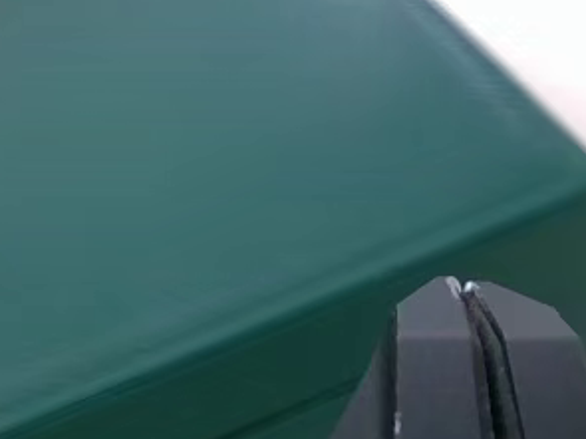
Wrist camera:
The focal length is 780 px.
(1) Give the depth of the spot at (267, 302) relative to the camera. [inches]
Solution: 5.8 in
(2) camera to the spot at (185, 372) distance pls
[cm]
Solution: 14.7 cm
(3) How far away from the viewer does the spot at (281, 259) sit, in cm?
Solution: 15.6 cm
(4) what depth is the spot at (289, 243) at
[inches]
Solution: 6.3 in
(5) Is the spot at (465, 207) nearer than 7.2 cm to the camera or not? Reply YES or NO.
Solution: NO
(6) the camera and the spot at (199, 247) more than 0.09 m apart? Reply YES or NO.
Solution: YES
